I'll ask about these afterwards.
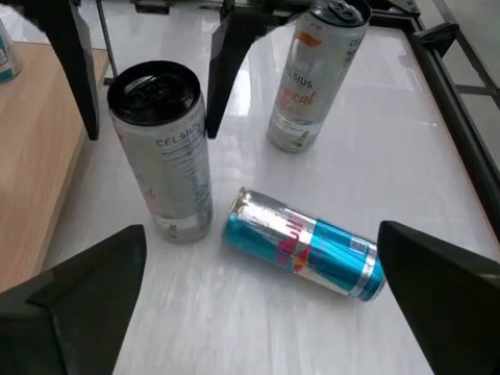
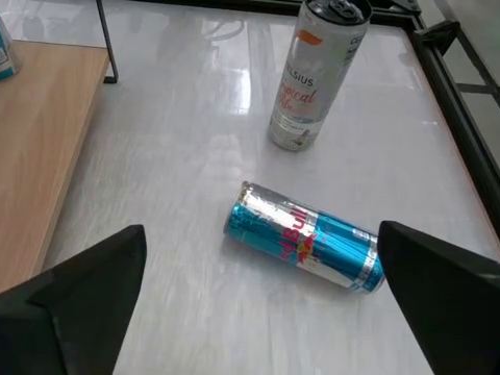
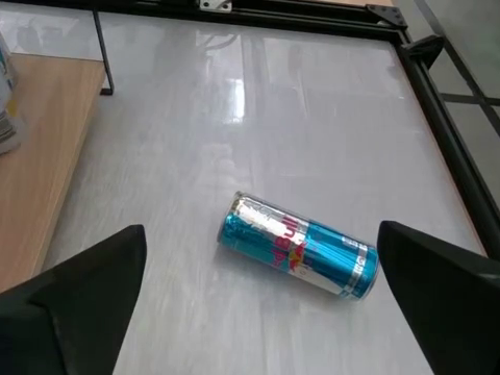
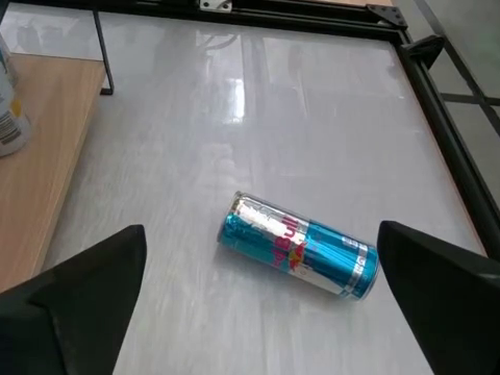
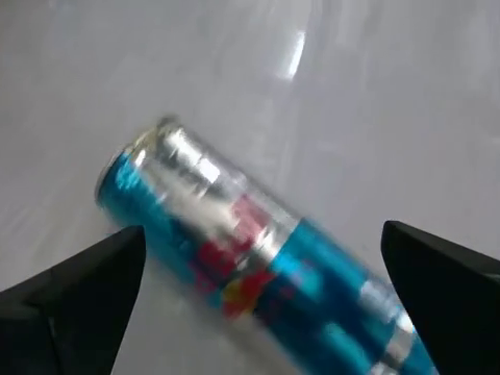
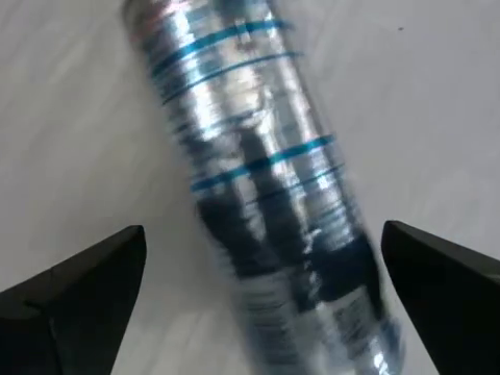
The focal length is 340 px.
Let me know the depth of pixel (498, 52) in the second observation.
approximately 225.5 centimeters
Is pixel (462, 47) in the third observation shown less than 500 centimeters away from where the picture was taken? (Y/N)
Y
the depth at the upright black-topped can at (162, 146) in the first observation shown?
approximately 19.2 centimeters
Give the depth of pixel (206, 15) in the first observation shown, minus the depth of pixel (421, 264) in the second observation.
43.3 centimeters
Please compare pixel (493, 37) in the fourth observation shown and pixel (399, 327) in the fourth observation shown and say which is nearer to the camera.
pixel (399, 327) in the fourth observation shown
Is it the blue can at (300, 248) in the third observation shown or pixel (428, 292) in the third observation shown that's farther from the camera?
the blue can at (300, 248) in the third observation shown
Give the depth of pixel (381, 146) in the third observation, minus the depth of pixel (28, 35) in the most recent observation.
32.1 centimeters
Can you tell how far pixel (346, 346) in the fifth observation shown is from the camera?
approximately 11.7 centimeters
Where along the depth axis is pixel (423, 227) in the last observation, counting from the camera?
approximately 15.9 centimeters
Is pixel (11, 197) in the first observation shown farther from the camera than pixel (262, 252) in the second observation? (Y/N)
N
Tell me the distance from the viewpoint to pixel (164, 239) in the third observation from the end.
approximately 32.7 centimeters
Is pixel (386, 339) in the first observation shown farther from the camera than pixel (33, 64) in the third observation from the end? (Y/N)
N
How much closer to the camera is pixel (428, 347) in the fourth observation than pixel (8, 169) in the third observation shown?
19.6 centimeters
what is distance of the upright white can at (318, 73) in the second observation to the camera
approximately 29.6 centimeters
